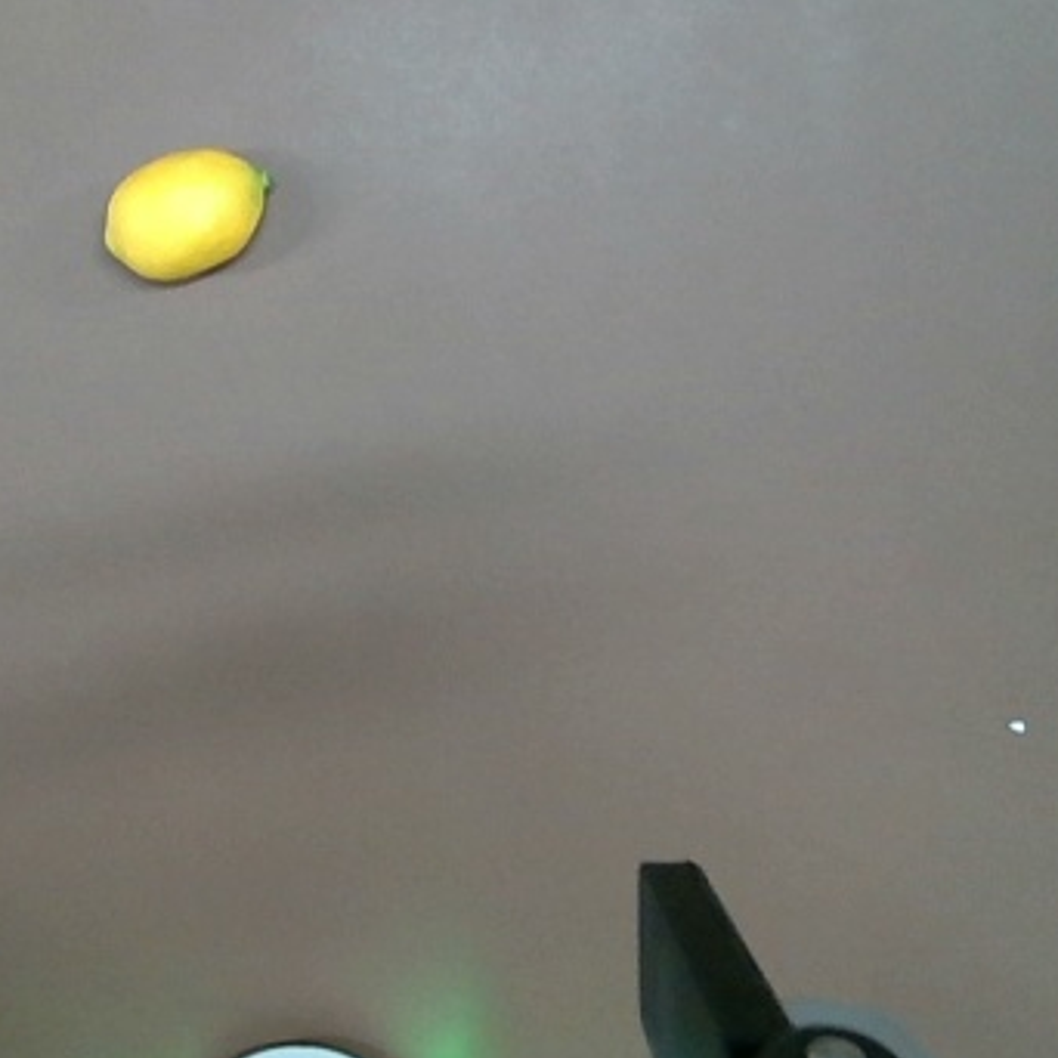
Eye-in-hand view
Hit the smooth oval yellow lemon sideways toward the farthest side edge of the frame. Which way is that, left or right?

right

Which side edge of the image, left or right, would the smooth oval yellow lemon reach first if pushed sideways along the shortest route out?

left

